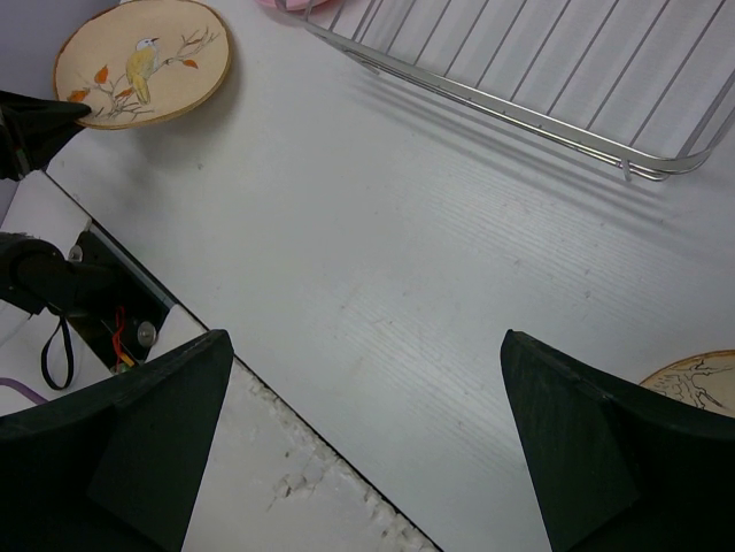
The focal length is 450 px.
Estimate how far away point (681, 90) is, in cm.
30.1
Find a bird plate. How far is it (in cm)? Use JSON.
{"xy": [146, 60], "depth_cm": 50.7}
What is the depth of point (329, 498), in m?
0.390
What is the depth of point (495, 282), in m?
0.346
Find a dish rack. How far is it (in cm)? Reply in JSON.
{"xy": [621, 81], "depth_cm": 31.8}
